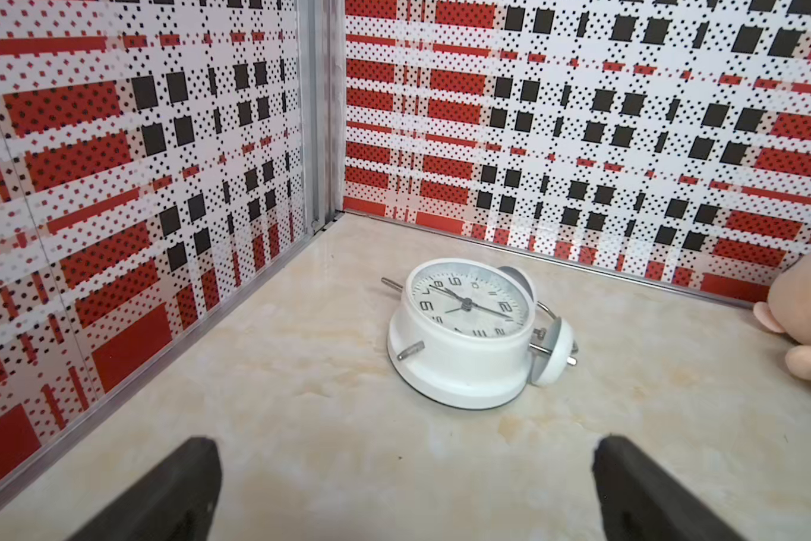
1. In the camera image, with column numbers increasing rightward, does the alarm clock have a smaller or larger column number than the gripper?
larger
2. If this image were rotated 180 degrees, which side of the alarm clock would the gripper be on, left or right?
right
